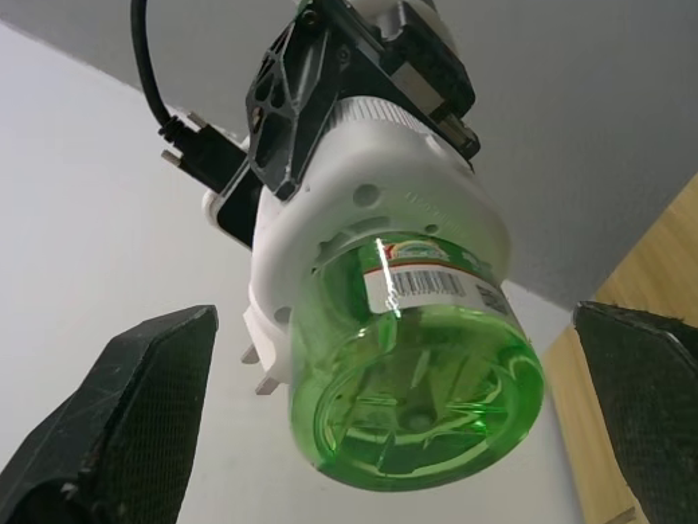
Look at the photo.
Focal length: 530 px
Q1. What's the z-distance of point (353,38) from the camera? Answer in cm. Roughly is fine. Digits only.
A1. 15

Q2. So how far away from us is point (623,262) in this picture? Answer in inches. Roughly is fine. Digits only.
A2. 21

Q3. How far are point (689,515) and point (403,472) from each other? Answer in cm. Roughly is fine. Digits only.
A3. 5

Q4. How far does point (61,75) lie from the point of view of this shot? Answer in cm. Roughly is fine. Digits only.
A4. 67

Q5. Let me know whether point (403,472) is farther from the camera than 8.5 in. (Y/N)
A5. N.

